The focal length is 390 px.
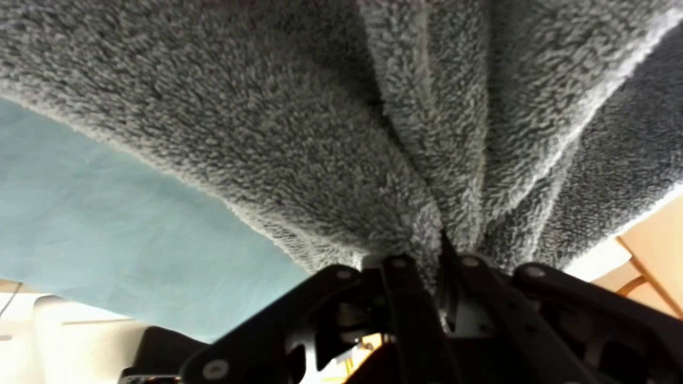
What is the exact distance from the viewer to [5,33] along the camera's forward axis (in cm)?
10.5

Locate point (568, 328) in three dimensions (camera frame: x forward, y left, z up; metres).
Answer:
(0.111, -0.064, -0.038)

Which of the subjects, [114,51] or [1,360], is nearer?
[114,51]

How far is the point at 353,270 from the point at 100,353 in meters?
0.398

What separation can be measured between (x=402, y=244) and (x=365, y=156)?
0.032 m

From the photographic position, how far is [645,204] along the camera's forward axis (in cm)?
16.4

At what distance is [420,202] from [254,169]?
5.6cm

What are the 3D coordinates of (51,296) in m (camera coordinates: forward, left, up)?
(0.332, 0.248, -0.086)

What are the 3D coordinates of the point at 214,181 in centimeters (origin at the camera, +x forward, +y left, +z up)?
(12.5, 4.2, 0.4)

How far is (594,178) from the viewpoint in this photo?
0.536 feet

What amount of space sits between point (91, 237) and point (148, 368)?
0.197m

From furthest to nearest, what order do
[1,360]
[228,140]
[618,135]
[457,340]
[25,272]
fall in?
[1,360] → [25,272] → [618,135] → [228,140] → [457,340]

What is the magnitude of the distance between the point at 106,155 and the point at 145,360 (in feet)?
0.838

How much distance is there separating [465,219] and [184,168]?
0.098 m

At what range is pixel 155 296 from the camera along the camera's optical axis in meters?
0.263

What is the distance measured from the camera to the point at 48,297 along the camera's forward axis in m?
0.332

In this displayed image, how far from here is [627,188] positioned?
163 mm

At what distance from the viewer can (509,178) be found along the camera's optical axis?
13.8cm

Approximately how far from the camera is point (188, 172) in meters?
0.123

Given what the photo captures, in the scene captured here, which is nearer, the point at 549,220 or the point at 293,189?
the point at 293,189

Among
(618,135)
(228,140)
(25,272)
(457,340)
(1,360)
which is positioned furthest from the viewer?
(1,360)

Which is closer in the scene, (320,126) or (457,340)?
(457,340)

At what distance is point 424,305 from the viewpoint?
97 millimetres
